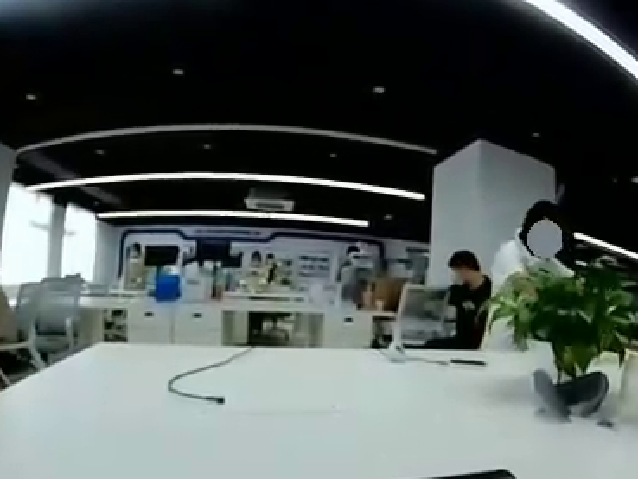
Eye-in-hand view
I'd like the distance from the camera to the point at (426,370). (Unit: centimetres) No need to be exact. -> I'd say 91 centimetres.
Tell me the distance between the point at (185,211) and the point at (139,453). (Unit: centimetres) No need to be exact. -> About 501 centimetres.
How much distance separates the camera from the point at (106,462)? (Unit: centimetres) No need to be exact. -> 33 centimetres, roughly.
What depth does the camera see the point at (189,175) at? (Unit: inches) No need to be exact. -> About 185 inches from the camera.
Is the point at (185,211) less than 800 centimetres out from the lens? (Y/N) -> Y.
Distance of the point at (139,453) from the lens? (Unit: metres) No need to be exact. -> 0.37 metres or so.
